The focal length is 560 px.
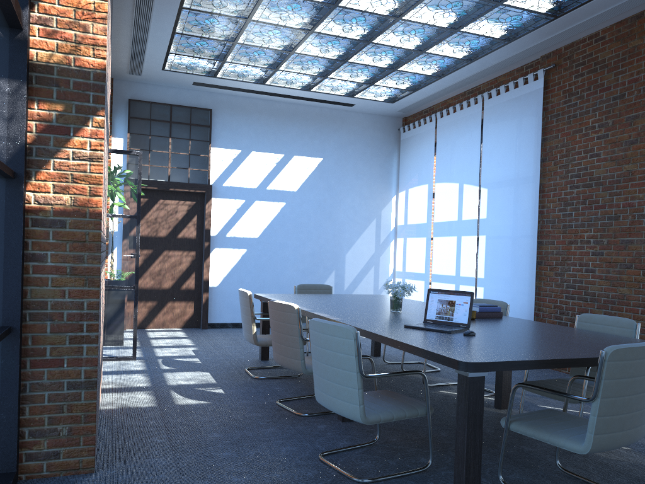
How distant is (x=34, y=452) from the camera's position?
315 cm

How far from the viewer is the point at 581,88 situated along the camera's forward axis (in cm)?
661

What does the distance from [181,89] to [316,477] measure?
300 inches

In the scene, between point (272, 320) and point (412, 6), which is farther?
point (412, 6)

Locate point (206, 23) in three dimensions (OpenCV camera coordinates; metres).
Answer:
(-1.37, -2.85, 6.60)

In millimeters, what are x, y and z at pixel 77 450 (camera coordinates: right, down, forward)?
(-1420, 1076, 3229)

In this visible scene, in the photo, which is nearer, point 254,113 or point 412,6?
point 412,6

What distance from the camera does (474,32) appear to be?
661 cm

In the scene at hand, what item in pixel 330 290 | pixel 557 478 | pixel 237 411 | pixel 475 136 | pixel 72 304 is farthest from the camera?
pixel 475 136

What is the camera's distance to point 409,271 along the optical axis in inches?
399

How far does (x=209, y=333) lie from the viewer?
9.01m

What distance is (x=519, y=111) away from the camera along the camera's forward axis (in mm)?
7499

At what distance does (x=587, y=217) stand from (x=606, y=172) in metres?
0.54

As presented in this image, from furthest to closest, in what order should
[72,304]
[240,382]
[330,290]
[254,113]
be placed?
1. [254,113]
2. [330,290]
3. [240,382]
4. [72,304]

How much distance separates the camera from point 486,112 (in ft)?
26.8

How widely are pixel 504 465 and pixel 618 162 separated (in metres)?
4.02

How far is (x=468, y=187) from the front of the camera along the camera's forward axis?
8.52 m

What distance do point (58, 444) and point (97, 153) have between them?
1684 millimetres

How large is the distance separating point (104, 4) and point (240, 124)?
6470mm

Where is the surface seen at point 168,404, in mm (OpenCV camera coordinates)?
(-1312, 1197, 4753)

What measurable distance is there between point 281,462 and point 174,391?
2044mm

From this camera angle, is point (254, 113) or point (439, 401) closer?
point (439, 401)

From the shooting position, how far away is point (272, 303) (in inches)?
187
